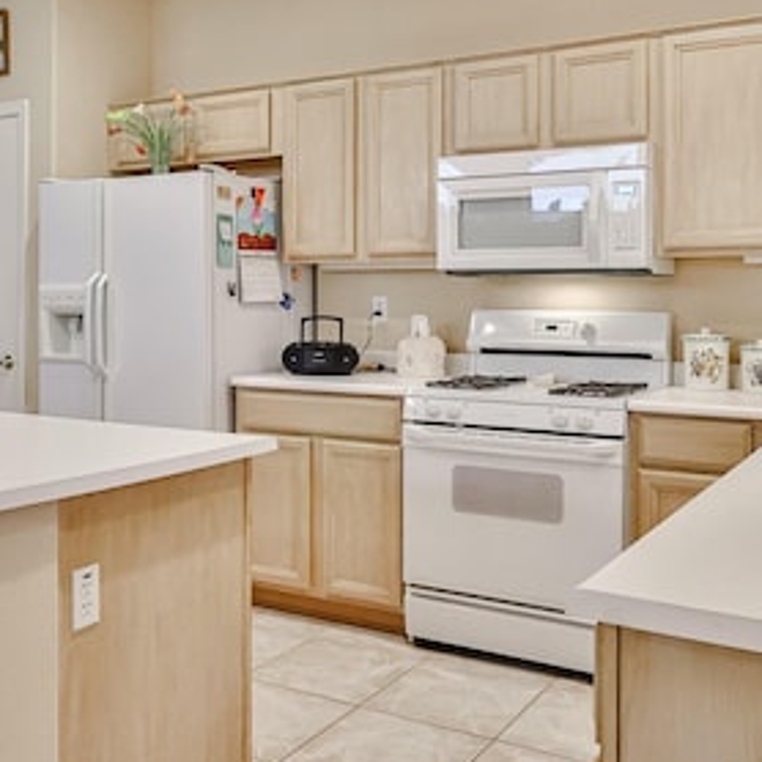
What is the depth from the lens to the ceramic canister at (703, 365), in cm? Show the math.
Edge pixels: (706, 332), (706, 390)
Real span across the view ≈ 20.2 cm
Apparent span = 390 - 332 = 58 px
Focal length ≈ 990 px
Depth = focal length × real span / apparent span = 990 × 20.2 / 58 = 344.8 cm
